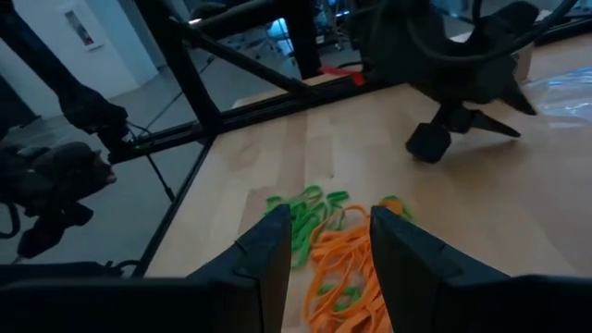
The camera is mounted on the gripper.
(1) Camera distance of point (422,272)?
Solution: It's 6 cm away.
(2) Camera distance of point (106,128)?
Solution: It's 67 cm away.
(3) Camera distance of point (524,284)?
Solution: It's 4 cm away.
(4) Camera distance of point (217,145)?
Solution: It's 61 cm away.
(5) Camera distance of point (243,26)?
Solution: It's 90 cm away.
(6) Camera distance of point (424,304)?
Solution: It's 6 cm away.
